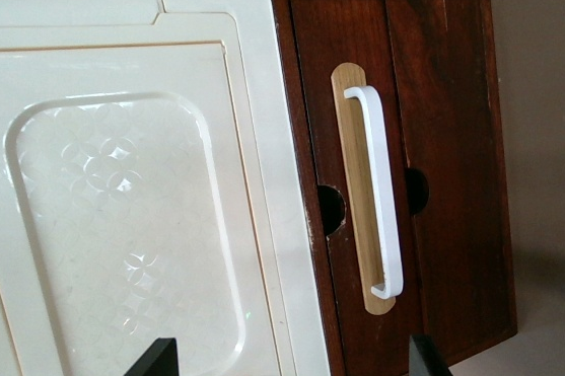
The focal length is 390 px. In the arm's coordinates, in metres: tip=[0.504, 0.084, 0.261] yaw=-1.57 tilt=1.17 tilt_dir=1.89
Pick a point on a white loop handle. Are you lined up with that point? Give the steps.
White loop handle: pixel (378, 193)
Spot straight below the gripper: right of the picture
Error right in the picture: about -0.102 m
Error up in the picture: about -0.006 m
Picture right, in the arm's axes = (cos(yaw), sin(yaw)) = (cos(-1.57), sin(-1.57)) = (0.001, -1.000)
Picture up, in the arm's axes = (-sin(yaw), cos(yaw)) = (1.000, 0.001)
Move = error right * picture right + error up * picture up = -0.102 * (0.001, -1.000) + (-0.006) * (1.000, 0.001) = (-0.006, 0.102) m
New position = tip + move = (0.504, 0.084) + (-0.006, 0.102) = (0.498, 0.186) m
Distance to move = sqrt((-0.006)^2 + 0.102^2) = 0.102 m
Lined up (within 0.02 m)? 0.102 >= 0.02, so no
